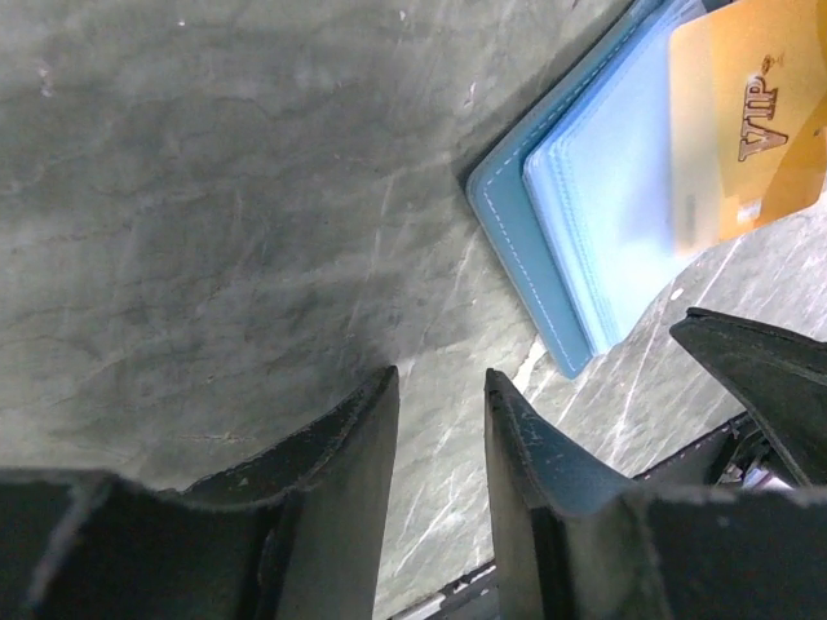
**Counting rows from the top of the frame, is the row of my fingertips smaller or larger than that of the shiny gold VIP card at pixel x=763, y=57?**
larger

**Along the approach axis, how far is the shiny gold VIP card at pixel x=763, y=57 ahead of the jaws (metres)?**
0.062m

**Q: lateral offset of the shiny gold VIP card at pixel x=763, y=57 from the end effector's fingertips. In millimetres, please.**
right: 83mm

